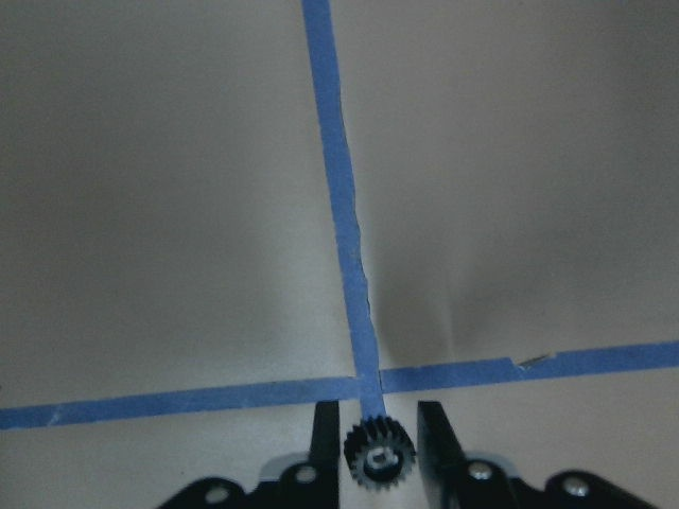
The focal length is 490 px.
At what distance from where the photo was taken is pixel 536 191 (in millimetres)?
180

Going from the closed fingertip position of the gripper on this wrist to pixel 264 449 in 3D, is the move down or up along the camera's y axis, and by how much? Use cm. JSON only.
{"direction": "down", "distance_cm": 2.4}

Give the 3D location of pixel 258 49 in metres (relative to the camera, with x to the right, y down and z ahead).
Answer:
(-0.031, -0.077, 0.186)

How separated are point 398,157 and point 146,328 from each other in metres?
0.12

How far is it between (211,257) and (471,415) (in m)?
0.12

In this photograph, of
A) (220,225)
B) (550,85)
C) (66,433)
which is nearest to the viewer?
(550,85)

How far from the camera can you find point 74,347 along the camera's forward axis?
0.696ft

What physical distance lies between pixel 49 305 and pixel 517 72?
0.21m

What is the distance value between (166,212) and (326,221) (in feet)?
0.21

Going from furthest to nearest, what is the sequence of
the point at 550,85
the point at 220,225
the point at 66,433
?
the point at 66,433 > the point at 220,225 > the point at 550,85

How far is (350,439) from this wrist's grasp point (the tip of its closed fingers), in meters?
0.01

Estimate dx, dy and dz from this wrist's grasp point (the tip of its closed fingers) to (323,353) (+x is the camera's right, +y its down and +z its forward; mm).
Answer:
(-19, -18, 38)

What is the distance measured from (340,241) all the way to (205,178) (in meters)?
0.06

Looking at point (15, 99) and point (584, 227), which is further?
point (15, 99)

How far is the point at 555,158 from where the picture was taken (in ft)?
0.58

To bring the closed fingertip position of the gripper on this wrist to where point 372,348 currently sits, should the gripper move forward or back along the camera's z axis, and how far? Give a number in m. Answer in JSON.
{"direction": "forward", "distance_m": 0.035}

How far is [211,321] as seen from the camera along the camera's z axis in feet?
0.67

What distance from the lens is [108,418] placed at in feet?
0.70

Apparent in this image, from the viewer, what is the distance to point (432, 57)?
179 millimetres

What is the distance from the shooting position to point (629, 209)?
0.18 m

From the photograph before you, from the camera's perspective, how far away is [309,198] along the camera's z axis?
191 millimetres

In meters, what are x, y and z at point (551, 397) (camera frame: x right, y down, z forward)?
(0.080, 0.055, 0.189)

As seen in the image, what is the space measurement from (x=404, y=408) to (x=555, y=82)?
135 mm

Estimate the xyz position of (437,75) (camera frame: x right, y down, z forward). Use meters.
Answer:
(0.035, -0.065, 0.179)

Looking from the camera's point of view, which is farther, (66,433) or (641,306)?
(66,433)

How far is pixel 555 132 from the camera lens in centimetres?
17.7

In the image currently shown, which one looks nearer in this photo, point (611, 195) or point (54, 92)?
point (611, 195)
